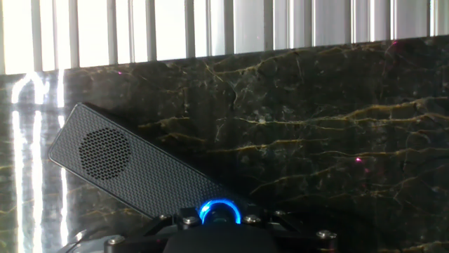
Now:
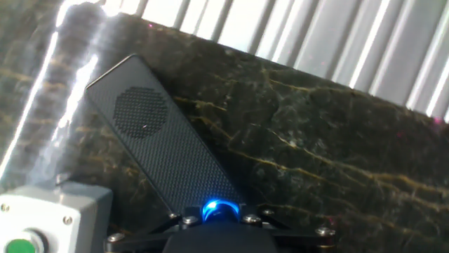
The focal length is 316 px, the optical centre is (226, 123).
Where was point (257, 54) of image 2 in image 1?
[196, 55]
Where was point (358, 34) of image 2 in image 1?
out of view
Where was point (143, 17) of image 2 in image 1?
[81, 66]
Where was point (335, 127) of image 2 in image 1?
[293, 89]
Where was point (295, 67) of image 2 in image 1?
[235, 51]
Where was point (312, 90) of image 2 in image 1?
[258, 65]
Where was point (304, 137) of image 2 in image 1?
[270, 110]
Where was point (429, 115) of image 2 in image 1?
[373, 41]
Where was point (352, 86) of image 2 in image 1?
[292, 46]
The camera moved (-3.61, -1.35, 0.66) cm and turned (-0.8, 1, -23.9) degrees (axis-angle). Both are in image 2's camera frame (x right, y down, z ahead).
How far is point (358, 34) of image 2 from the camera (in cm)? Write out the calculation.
Same point in image 1: out of view, so can't triangulate
Estimated depth ~ 31.0 cm
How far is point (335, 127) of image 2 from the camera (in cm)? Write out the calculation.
Same point in image 1: (293, 89)
Lens distortion: small
With the camera's turn undone = (293, 89) rotated by (0.8, -1, 23.9) degrees = (296, 114)
Disparity in x = 296 - 335 = -39 px
Pixels from centre = 296 - 226 = 70 px
Depth = (focal length * move right - pixels from centre * move ahead) / disparity = (316 * (-3.61) - 70 * 0.66) / (-39) = (-1140.76 - 46.2) / (-39) = -1186.96 / (-39) = 30.4 cm
